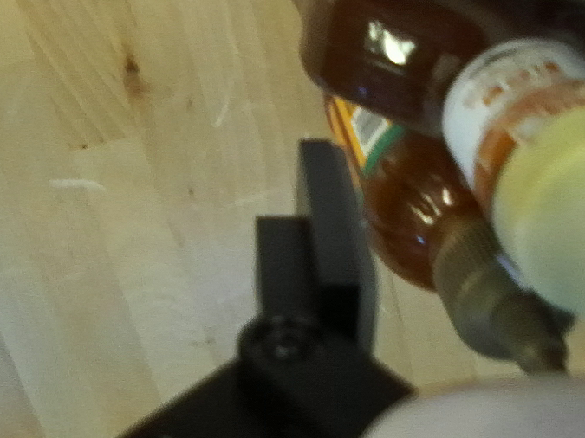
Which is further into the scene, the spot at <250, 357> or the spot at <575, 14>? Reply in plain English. For the spot at <250, 357> versus the spot at <575, 14>, the deeper object is the spot at <575, 14>.
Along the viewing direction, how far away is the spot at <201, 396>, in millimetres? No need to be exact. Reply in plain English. In camera coordinates, the spot at <201, 396> has a depth of 106 mm.
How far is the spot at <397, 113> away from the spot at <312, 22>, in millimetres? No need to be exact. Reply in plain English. The estimated distance from the spot at <312, 22> to the spot at <397, 113> is 34 mm.
